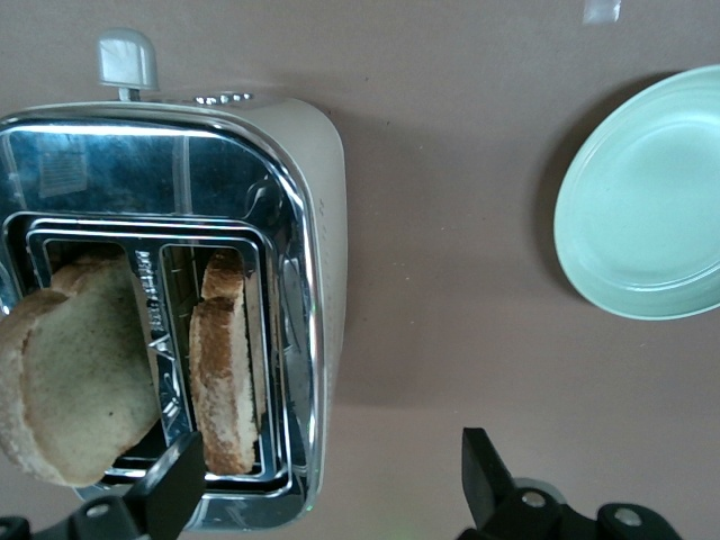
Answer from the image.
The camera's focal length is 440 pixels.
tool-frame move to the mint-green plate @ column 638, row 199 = Right 23.2cm, up 10.6cm, forward 19.5cm
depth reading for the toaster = 17.5cm
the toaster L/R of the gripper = Left
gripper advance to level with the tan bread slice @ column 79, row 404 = 3.2cm
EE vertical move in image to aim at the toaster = Up
